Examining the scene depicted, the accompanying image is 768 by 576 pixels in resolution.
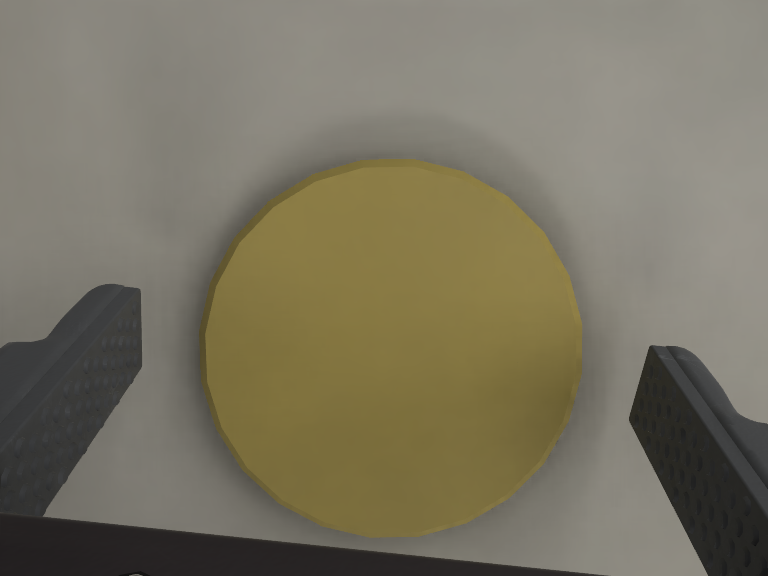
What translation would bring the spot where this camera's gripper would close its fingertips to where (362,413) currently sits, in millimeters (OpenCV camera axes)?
(-7, 15, 14)

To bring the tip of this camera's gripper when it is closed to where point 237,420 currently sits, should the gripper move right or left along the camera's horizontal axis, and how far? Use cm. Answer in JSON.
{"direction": "left", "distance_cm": 3.7}

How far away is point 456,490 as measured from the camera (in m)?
0.179

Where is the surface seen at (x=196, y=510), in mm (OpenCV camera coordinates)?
(-49, 58, 189)

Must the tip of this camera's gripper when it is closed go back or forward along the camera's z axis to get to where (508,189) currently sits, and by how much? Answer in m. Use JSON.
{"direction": "forward", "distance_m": 0.020}

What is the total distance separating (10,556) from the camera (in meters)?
0.069

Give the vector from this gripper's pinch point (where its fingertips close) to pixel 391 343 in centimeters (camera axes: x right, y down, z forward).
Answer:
(0.0, -0.2, 1.3)

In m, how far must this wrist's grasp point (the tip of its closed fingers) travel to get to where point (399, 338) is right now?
0.013

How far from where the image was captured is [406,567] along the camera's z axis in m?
0.073

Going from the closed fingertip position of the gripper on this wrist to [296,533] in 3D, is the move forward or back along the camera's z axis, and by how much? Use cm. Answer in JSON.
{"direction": "forward", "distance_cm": 2.7}

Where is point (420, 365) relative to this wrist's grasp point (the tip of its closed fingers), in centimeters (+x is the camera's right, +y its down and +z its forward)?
(0.7, 0.4, 1.3)

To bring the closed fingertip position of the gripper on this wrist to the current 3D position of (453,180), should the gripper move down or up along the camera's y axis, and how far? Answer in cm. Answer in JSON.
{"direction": "up", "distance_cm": 4.0}

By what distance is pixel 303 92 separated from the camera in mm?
180

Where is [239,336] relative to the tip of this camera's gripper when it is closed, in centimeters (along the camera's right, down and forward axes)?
(-3.6, -0.3, 1.2)

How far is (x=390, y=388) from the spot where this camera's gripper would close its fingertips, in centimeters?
1.7

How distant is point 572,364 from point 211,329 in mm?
87

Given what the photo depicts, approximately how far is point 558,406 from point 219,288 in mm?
87

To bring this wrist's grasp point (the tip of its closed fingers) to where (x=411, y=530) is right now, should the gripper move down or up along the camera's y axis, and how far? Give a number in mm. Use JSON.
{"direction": "down", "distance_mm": 45}

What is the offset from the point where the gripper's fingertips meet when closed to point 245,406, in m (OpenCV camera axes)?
(-0.035, 0.014, 0.014)

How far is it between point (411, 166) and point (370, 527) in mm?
89
